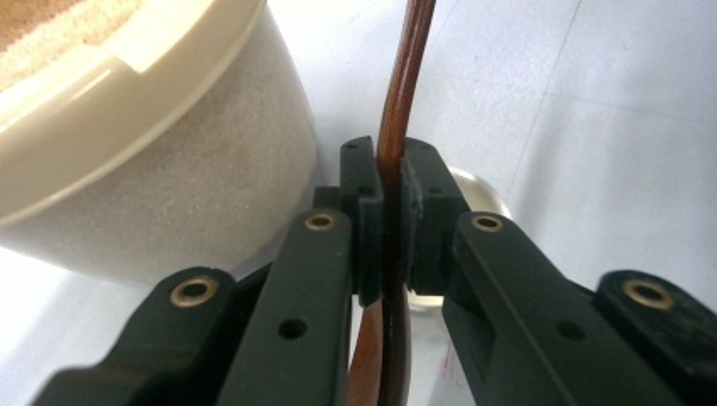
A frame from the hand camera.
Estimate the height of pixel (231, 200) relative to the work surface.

It's 7 cm up.

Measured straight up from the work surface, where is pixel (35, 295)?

Its height is 0 cm.

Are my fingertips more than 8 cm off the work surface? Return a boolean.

True

